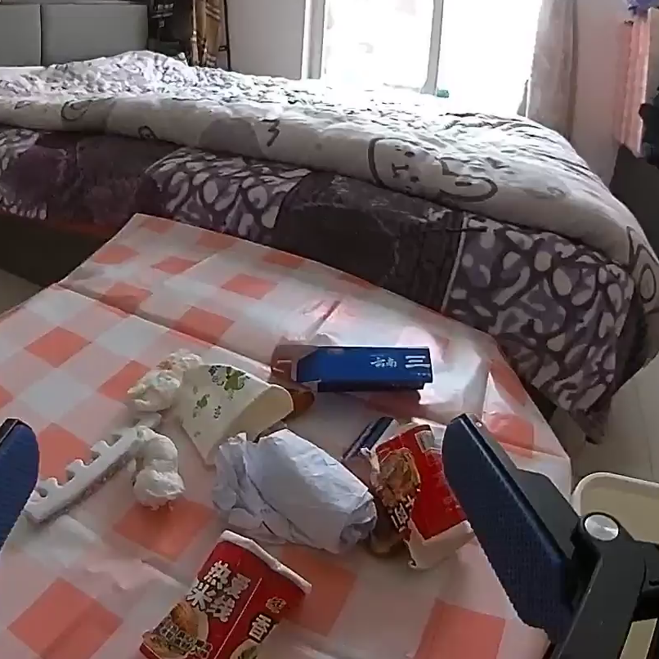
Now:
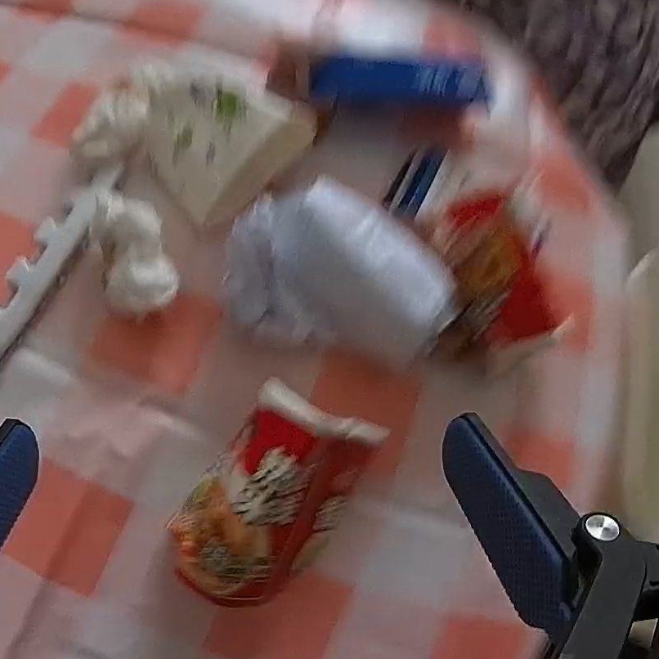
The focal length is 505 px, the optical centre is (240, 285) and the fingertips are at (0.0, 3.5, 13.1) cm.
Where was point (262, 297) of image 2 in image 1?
[236, 495]
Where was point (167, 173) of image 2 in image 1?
[188, 424]
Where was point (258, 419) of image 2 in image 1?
[216, 548]
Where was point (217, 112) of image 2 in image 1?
[225, 383]
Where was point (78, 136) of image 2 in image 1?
[130, 393]
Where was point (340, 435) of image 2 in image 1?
[270, 567]
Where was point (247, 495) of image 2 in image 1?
[197, 588]
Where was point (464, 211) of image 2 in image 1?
[388, 445]
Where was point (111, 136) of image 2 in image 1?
[154, 398]
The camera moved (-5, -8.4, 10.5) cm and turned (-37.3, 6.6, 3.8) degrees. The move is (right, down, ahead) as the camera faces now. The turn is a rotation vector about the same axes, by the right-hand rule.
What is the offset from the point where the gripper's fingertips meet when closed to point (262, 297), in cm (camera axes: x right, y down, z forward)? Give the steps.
Match in image 1: (236, 495)
Lens distortion: too large to triangulate
Estimated depth: about 22.3 cm
Right of the camera = (x - centre x) * depth / focal length = (262 - 240) * 22.3 / 505 = 1.0 cm
Down from the camera = (y - centre y) * depth / focal length = (297 - 285) * 22.3 / 505 = 0.5 cm
Offset = (right, down, depth) - fingertips = (1.0, 0.5, 22.3) - (0.0, 3.5, 13.1) = (1.0, -3.0, 9.2) cm
Between the fingers? no
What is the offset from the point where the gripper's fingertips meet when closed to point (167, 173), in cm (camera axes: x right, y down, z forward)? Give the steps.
Match in image 1: (188, 424)
Lens distortion: too large to triangulate
Estimated depth: about 28.1 cm
Right of the camera: about -4.2 cm
Down from the camera: about -6.4 cm
Offset = (right, down, depth) - fingertips = (-4.2, -6.4, 28.1) - (0.0, 3.5, 13.1) = (-4.2, -9.9, 15.0) cm
Between the fingers? no
